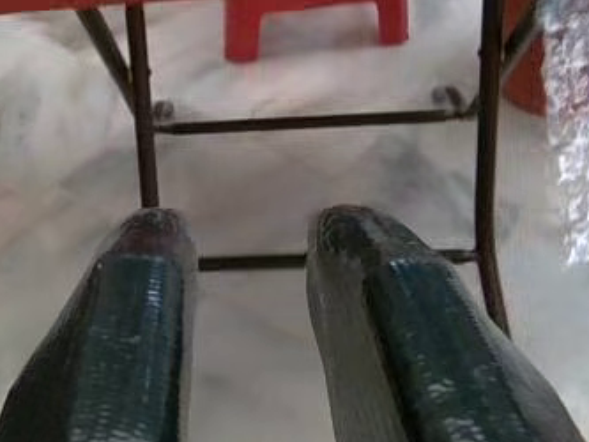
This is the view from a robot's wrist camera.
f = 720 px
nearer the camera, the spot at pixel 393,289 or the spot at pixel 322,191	spot at pixel 393,289
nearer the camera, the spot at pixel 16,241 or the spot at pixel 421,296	spot at pixel 421,296
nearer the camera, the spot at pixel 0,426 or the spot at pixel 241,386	spot at pixel 0,426
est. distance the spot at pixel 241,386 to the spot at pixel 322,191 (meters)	0.331
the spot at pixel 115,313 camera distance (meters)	0.066
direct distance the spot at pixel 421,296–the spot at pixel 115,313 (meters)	0.029
